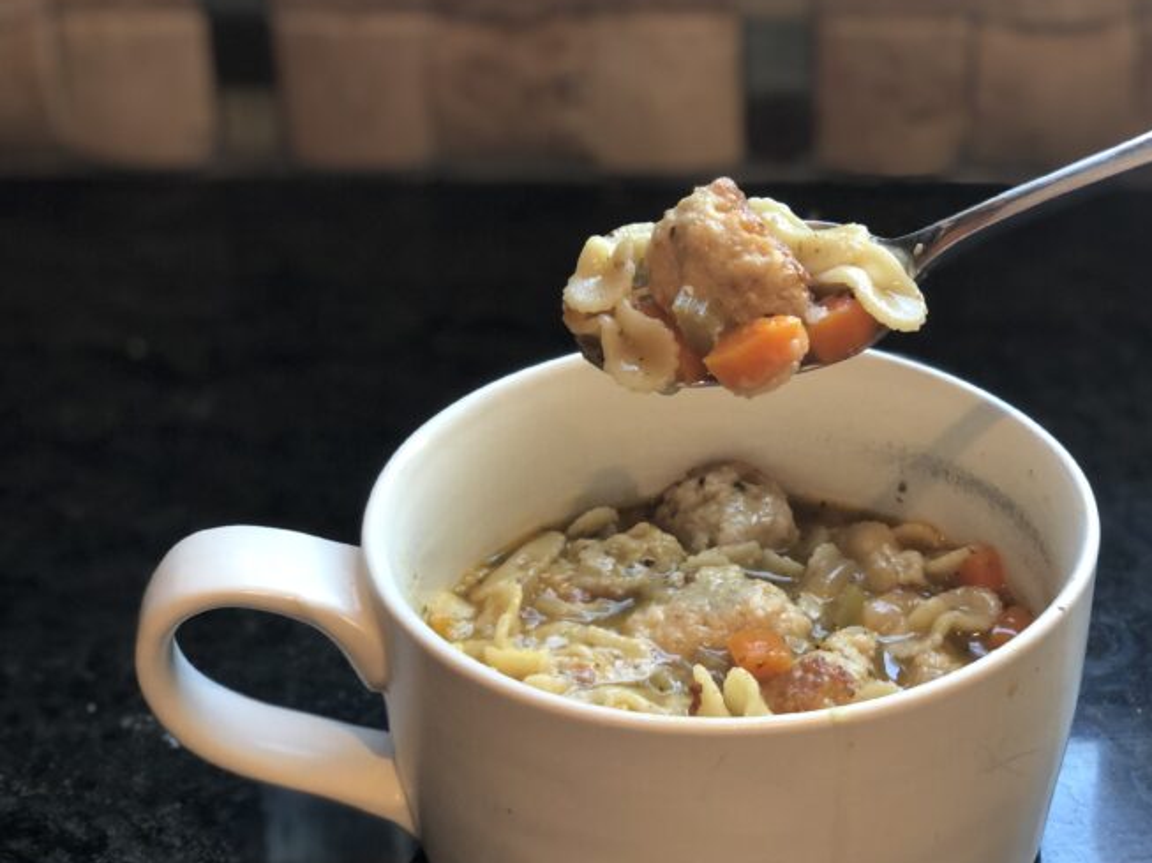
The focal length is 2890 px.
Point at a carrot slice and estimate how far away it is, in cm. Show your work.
Position in the image: (759, 353)
Opposite edges: (713, 375), (805, 332)
Size in pixels = √((805 - 713)² + (375 - 332)²) = 102 px
Real size ≈ 1.7 cm
Distance = focal length × real size / size in pixels = 2890 × 1.7 / 102 = 48.2 cm
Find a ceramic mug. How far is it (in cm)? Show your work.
Position in the image: (674, 791)
Opposite edges: (138, 664), (1069, 706)
Size in pixels = √((1069 - 138)² + (706 - 664)²) = 932 px
Real size ≈ 14.3 cm
Distance = focal length × real size / size in pixels = 2890 × 14.3 / 932 = 44.3 cm
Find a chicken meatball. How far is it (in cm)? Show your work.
Position in the image: (717, 613)
Opposite edges: (628, 622), (794, 604)
Size in pixels = √((794 - 628)² + (622 - 604)²) = 167 px
Real size ≈ 2.8 cm
Distance = focal length × real size / size in pixels = 2890 × 2.8 / 167 = 48.5 cm
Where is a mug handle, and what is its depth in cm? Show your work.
Position in the image: (253, 720)
Opposite edges: (189, 537), (408, 830)
Size in pixels = √((408 - 189)² + (830 - 537)²) = 366 px
Real size ≈ 5.8 cm
Distance = focal length × real size / size in pixels = 2890 × 5.8 / 366 = 45.8 cm
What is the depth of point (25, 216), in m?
0.73
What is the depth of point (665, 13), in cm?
71.0
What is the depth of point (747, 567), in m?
0.51
